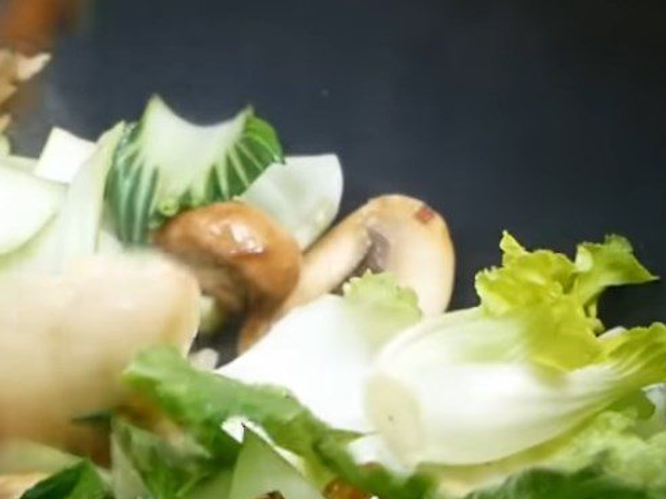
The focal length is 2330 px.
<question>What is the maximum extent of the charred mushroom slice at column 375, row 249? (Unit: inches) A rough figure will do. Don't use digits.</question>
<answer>two inches</answer>
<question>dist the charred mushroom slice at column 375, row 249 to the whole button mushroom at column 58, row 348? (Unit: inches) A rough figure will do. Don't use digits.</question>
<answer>four inches</answer>
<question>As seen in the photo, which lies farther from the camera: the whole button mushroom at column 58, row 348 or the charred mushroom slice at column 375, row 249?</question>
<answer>the charred mushroom slice</answer>
